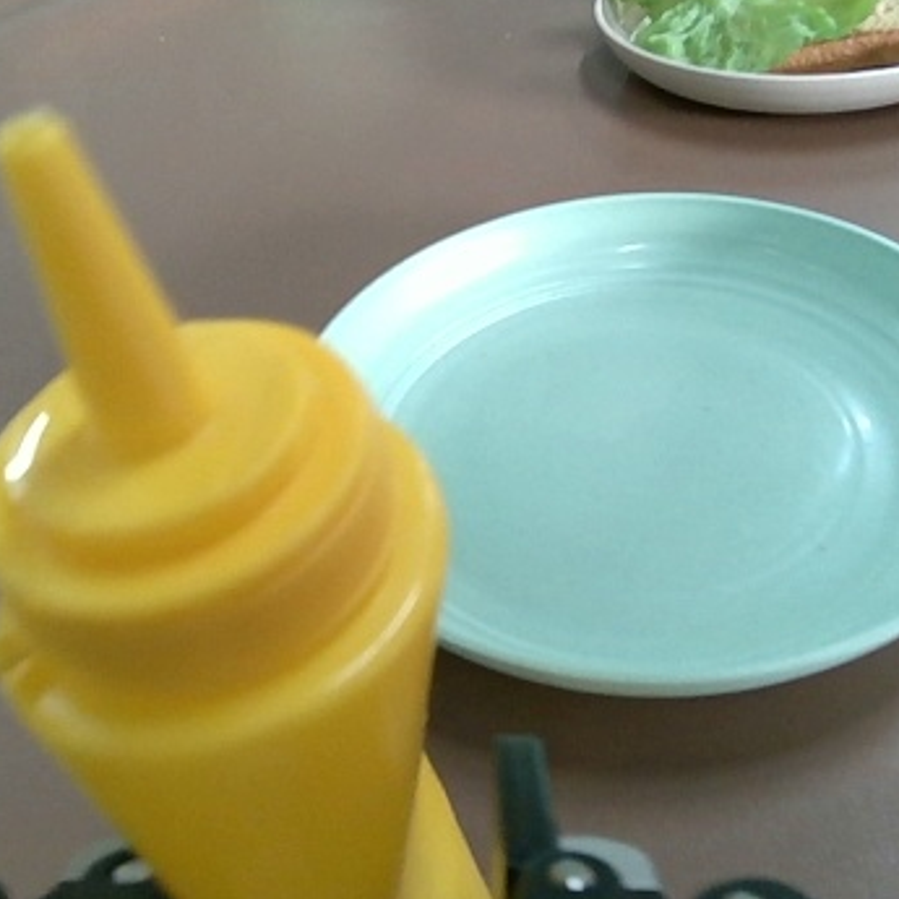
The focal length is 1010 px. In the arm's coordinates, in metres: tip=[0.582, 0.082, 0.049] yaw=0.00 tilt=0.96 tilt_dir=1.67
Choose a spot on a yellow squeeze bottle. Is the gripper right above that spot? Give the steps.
Yellow squeeze bottle: pixel (212, 532)
Spot straight below the gripper: (386, 793)
Offset right in the image ~ 0.005 m (measured in the arm's xy plane; from this camera angle, the point appears left of the landing spot)
Offset up in the image ~ -0.027 m (measured in the arm's xy plane; from this camera angle, the point appears above the landing spot)
Image right, in the arm's axes = (cos(yaw), sin(yaw)) = (cos(0.00), sin(0.00)) = (1.000, 0.000)
Image up, in the arm's axes = (-sin(yaw), cos(yaw)) = (0.000, 1.000)
Move = offset right * image right + offset up * image up = 0.005 * (1.000, 0.000) + (-0.027) * (0.000, 1.000) = (0.005, -0.027) m
New position = tip + move = (0.582, 0.082) + (0.005, -0.027) = (0.587, 0.055) m
Length of the move = sqrt(0.005**2 + (-0.027)**2) = 0.027 m
Lined up (within 0.02 m)? 0.027 >= 0.02, so no
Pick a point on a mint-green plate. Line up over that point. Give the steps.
Mint-green plate: pixel (725, 433)
Spot straight below the gripper: (386, 793)
Offset right in the image ~ 0.084 m
Offset up in the image ~ 0.128 m
Image right, in the arm's axes = (cos(yaw), sin(yaw)) = (cos(0.00), sin(0.00)) = (1.000, 0.000)
Image up, in the arm's axes = (-sin(yaw), cos(yaw)) = (0.000, 1.000)
Move = offset right * image right + offset up * image up = 0.084 * (1.000, 0.000) + 0.128 * (0.000, 1.000) = (0.084, 0.128) m
New position = tip + move = (0.582, 0.082) + (0.084, 0.128) = (0.666, 0.210) m
Length of the move = sqrt(0.084**2 + 0.128**2) = 0.153 m
Lined up before the move (within 0.02 m)? 0.153 >= 0.02, so no
